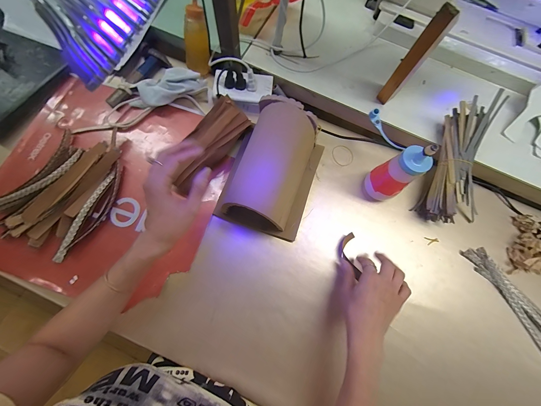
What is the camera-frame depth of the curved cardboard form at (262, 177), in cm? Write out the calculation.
Edge pixels: (295, 101), (253, 229)
Real size across the line of sight ~ 24.0 cm
Size in pixels = sqrt((295 - 253)**2 + (229 - 101)**2) = 135 px
Focal length ~ 230 px
Distance = focal length * real size / size in pixels = 230 * 24.0 / 135 = 40.9 cm
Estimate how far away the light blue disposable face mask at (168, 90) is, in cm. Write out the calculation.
Edge pixels: (129, 103), (207, 85)
Real size across the line of sight ~ 16.5 cm
Size in pixels = sqrt((207 - 129)**2 + (103 - 85)**2) = 80 px
Distance = focal length * real size / size in pixels = 230 * 16.5 / 80 = 47.4 cm
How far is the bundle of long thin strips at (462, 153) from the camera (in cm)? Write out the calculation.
Edge pixels: (477, 95), (435, 222)
Real size across the line of sight ~ 24.7 cm
Size in pixels = sqrt((477 - 435)**2 + (222 - 95)**2) = 134 px
Distance = focal length * real size / size in pixels = 230 * 24.7 / 134 = 42.4 cm
